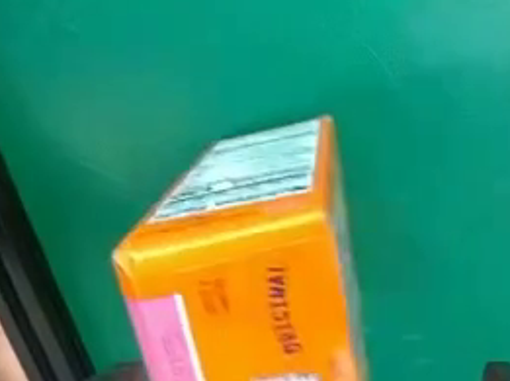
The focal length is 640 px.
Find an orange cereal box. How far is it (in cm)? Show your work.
Position in the image: (253, 360)
Endpoints: (142, 347), (355, 321)
Apparent size = sqrt((355 - 142)**2 + (347 - 321)**2) = 215 px
True size ~ 4.2 cm
Distance from the camera = focal length * true size / apparent size = 640 * 4.2 / 215 = 12.5 cm
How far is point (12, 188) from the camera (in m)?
0.246
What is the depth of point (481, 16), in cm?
21.1
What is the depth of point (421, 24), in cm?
21.3
